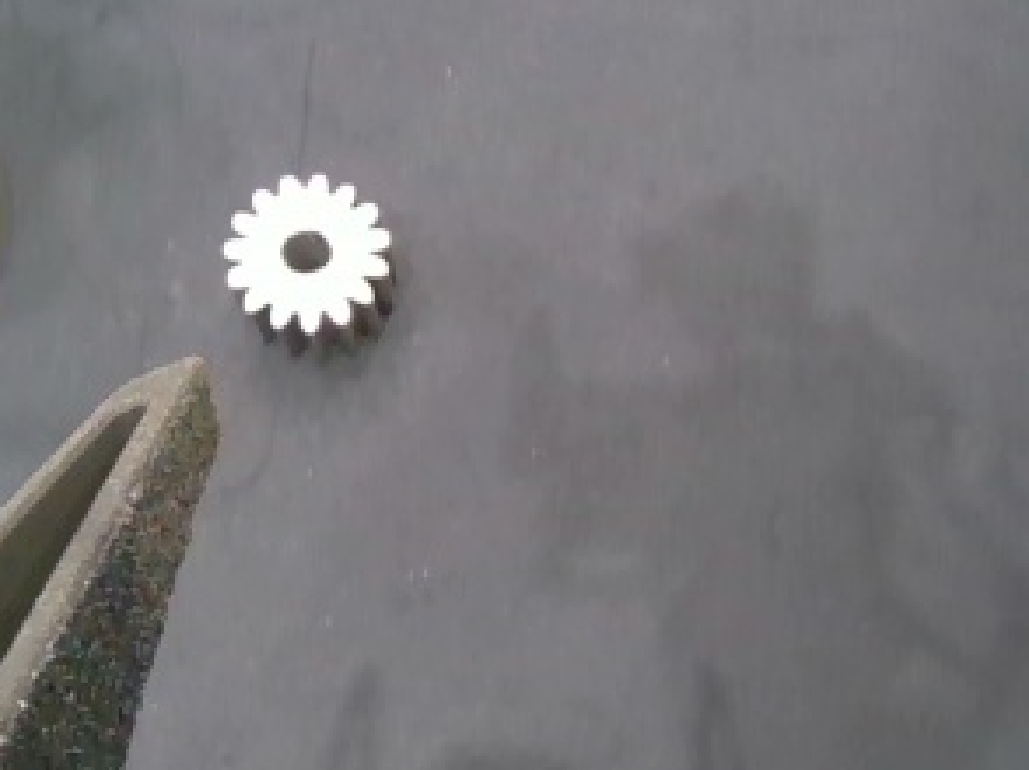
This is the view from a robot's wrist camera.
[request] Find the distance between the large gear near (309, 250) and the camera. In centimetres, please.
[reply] The depth is 36.2 centimetres.
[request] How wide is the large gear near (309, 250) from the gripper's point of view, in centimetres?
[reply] roughly 4.9 centimetres
